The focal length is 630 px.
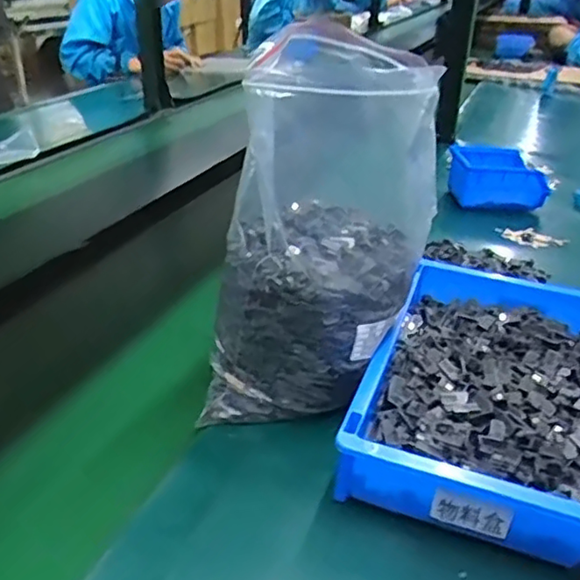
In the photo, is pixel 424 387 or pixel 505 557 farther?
pixel 424 387

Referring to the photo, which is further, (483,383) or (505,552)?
(483,383)

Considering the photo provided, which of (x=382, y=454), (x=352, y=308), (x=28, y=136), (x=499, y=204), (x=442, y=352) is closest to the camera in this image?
(x=382, y=454)

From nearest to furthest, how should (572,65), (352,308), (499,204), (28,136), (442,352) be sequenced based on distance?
(352,308) → (442,352) → (499,204) → (28,136) → (572,65)

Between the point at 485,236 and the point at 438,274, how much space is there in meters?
0.331

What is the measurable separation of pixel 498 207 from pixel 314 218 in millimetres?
571

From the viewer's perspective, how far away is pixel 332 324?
0.470 metres

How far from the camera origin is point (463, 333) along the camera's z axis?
0.593 m

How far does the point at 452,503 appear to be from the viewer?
1.390 ft

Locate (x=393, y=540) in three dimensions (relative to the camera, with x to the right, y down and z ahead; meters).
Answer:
(0.073, 0.176, 0.442)

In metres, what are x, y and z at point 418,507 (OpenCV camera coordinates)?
(0.089, 0.151, 0.438)

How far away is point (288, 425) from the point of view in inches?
21.12

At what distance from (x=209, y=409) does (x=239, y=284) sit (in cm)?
11.9

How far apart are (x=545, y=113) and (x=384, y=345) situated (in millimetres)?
1645

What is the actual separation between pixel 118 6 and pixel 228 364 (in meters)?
1.897

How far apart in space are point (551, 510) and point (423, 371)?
164 millimetres

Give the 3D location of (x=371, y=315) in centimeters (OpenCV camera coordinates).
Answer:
(6.3, 2.0, 48.7)

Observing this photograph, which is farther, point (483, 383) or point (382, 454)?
point (483, 383)

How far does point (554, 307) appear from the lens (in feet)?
2.114

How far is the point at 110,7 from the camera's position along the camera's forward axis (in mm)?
2057

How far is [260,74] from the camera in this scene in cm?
38.8

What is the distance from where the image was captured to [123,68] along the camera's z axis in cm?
219.5

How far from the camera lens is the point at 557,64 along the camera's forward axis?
2.357 meters
